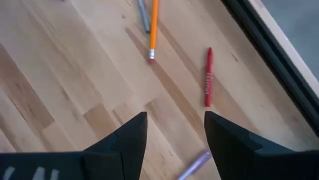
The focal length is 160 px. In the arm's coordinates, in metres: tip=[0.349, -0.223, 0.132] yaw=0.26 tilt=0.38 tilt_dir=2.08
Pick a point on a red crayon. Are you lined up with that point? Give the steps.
Red crayon: at (208, 77)
Spot straight below the gripper: (178, 102)
Gap right in the image ≈ 0.043 m
Gap up in the image ≈ 0.038 m
Image right, in the arm's axes = (cos(yaw), sin(yaw)) = (cos(0.26), sin(0.26)) = (0.966, 0.257)
Image up, in the arm's axes = (-sin(yaw), cos(yaw)) = (-0.257, 0.966)
Move = gap right × image right + gap up × image up = 0.043 × (0.966, 0.257) + 0.038 × (-0.257, 0.966) = (0.032, 0.048) m
Goal = tip + move = (0.349, -0.223) + (0.032, 0.048) = (0.381, -0.175) m
Length of the move = √(0.032² + 0.048²) = 0.058 m
Lined up (within 0.02 m)? 0.058 ≥ 0.02, so no
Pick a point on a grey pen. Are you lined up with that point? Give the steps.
Grey pen: at (144, 18)
Spot straight below the gripper: (178, 102)
Gap right in the image ≈ -0.053 m
Gap up in the image ≈ 0.128 m
Image right, in the arm's axes = (cos(yaw), sin(yaw)) = (cos(0.26), sin(0.26)) = (0.966, 0.257)
Image up, in the arm's axes = (-sin(yaw), cos(yaw)) = (-0.257, 0.966)
Move = gap right × image right + gap up × image up = -0.053 × (0.966, 0.257) + 0.128 × (-0.257, 0.966) = (-0.084, 0.110) m
Goal = tip + move = (0.349, -0.223) + (-0.084, 0.110) = (0.265, -0.113) m
Length of the move = √((-0.084)² + 0.110²) = 0.138 m
Lined up (within 0.02 m)? 0.138 ≥ 0.02, so no
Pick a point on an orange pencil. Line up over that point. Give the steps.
Orange pencil: at (153, 30)
Spot straight below the gripper: (178, 102)
Gap right in the image ≈ -0.038 m
Gap up in the image ≈ 0.109 m
Image right, in the arm's axes = (cos(yaw), sin(yaw)) = (cos(0.26), sin(0.26)) = (0.966, 0.257)
Image up, in the arm's axes = (-sin(yaw), cos(yaw)) = (-0.257, 0.966)
Move = gap right × image right + gap up × image up = -0.038 × (0.966, 0.257) + 0.109 × (-0.257, 0.966) = (-0.065, 0.096) m
Goal = tip + move = (0.349, -0.223) + (-0.065, 0.096) = (0.284, -0.127) m
Length of the move = √((-0.065)² + 0.096²) = 0.116 m
Lined up to begin with (within 0.02 m)? 0.116 ≥ 0.02, so no
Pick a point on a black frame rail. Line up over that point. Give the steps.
Black frame rail: at (271, 45)
Spot straight below the gripper: (178, 102)
Gap right in the image ≈ 0.130 m
Gap up in the image ≈ 0.082 m
Image right, in the arm's axes = (cos(yaw), sin(yaw)) = (cos(0.26), sin(0.26)) = (0.966, 0.257)
Image up, in the arm's axes = (-sin(yaw), cos(yaw)) = (-0.257, 0.966)
Move = gap right × image right + gap up × image up = 0.130 × (0.966, 0.257) + 0.082 × (-0.257, 0.966) = (0.105, 0.113) m
Goal = tip + move = (0.349, -0.223) + (0.105, 0.113) = (0.454, -0.110) m
Length of the move = √(0.105² + 0.113²) = 0.154 m
Lined up to begin with (within 0.02 m)? 0.154 ≥ 0.02, so no
